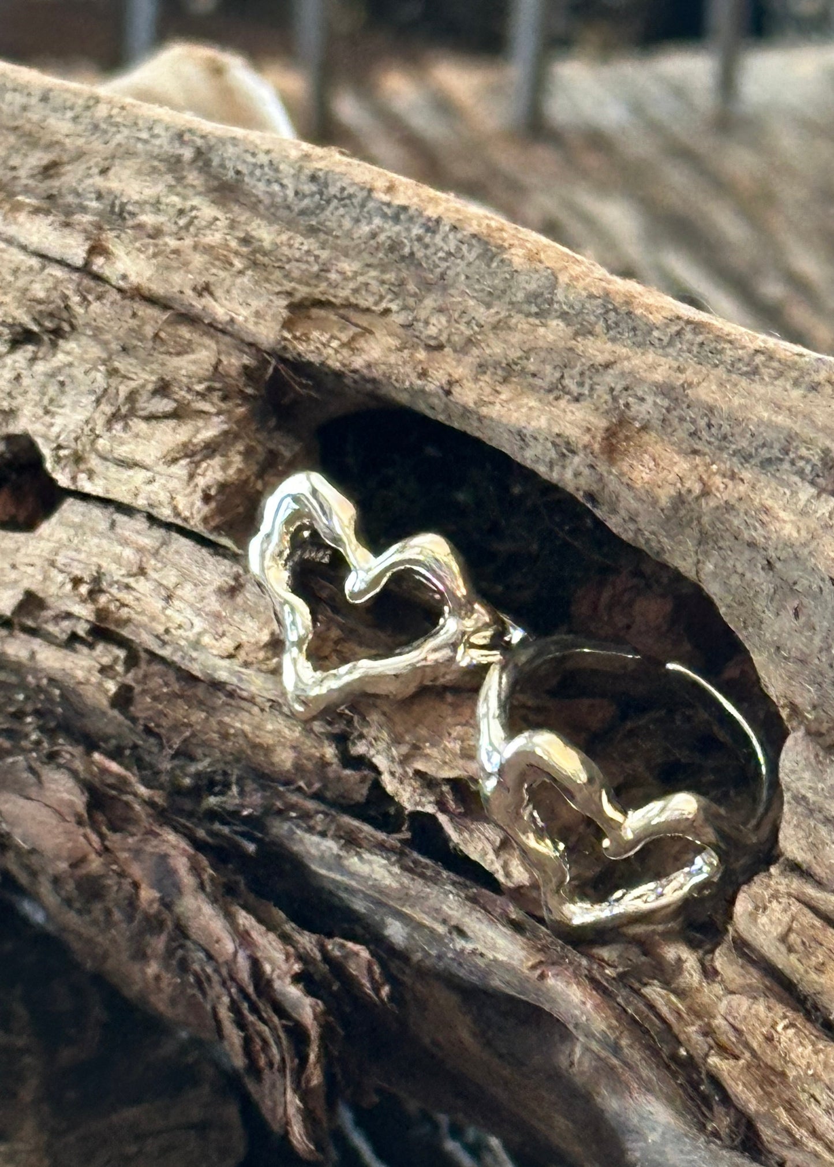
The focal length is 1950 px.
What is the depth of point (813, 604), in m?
0.12
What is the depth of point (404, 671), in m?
0.13
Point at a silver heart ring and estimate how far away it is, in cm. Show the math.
Pixel: (594, 790)
Edges: (482, 687), (713, 881)
Size in the image = √((713 − 482)² + (881 − 687)²) = 302 px
Actual size ≈ 2.0 cm
Depth = focal length × actual size ÷ size in the image = 1950 × 2.0 ÷ 302 = 12.9 cm
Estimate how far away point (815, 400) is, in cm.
12.3
